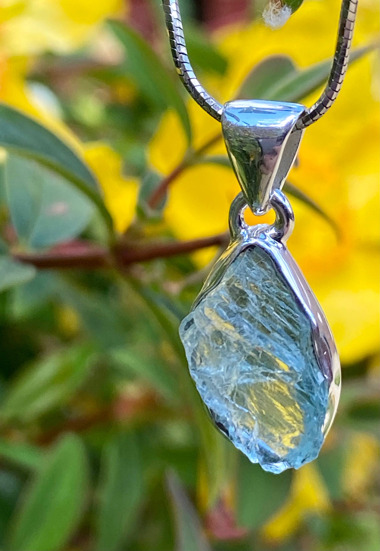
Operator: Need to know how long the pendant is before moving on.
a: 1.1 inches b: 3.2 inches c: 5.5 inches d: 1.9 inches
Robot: a: 1.1 inches
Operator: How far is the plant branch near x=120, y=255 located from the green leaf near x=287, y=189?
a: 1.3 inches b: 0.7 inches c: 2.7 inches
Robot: b: 0.7 inches
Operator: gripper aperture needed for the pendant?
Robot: 0.4 inches.
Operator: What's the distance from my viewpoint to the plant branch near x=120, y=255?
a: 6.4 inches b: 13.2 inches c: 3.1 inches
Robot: c: 3.1 inches
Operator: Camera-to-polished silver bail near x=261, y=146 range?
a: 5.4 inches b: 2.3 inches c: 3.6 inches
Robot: b: 2.3 inches
